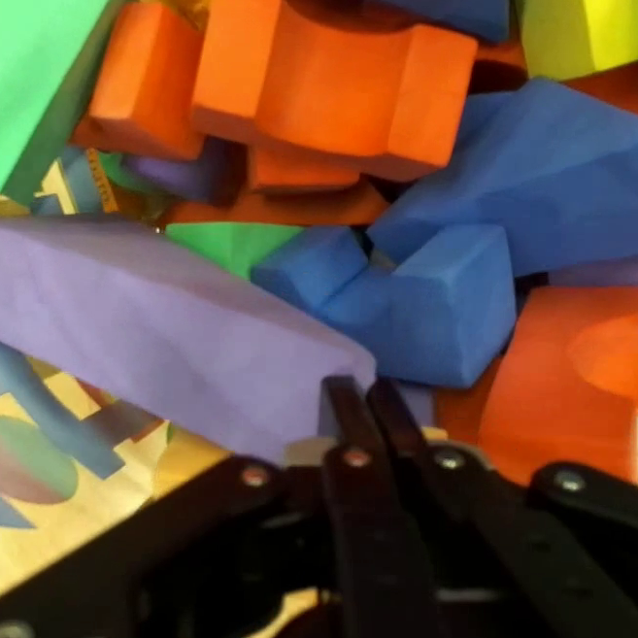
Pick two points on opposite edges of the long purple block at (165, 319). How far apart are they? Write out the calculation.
Physical size ≈ 4.7 cm
Edge pixels: (126, 401), (197, 254)
Size in pixels = √((197 - 126)² + (401 - 254)²) = 163 px
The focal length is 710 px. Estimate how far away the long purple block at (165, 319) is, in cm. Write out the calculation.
Distance from the camera = focal length · physical size / size in pixels = 710 · 4.7 / 163 = 20.5 cm
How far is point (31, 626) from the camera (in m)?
0.09
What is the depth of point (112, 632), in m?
0.09
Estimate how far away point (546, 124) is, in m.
0.16
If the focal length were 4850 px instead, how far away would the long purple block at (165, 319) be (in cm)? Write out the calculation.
Distance from the camera = focal length · physical size / size in pixels = 4850 · 4.7 / 163 = 139.8 cm
